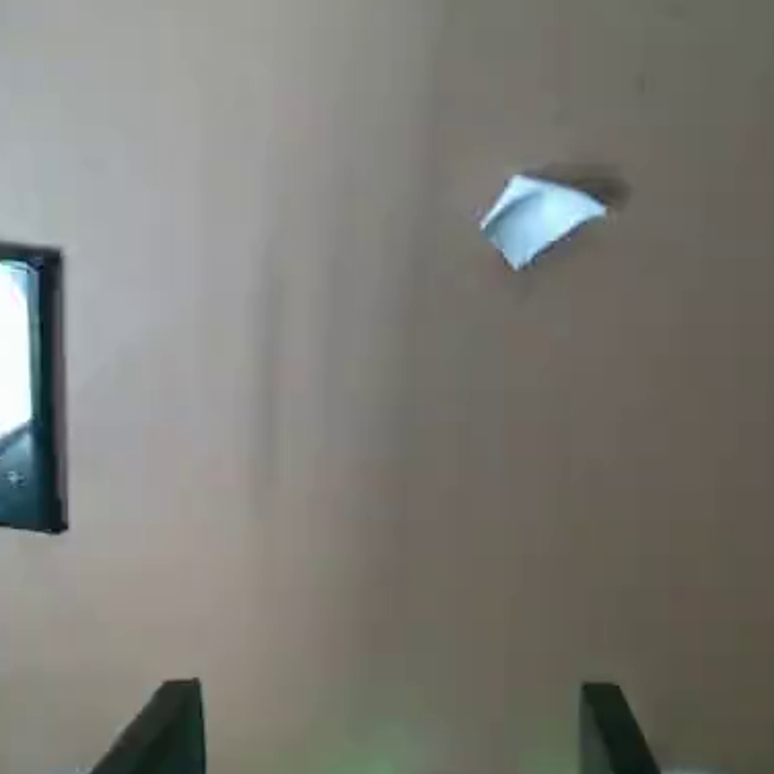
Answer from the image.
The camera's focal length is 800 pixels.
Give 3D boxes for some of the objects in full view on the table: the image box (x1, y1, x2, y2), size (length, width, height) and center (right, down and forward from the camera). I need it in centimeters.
1. white paper piece: [480, 175, 607, 270]; [6.6, 4.7, 1.7]; [9.3, -10.8, 49.4] cm

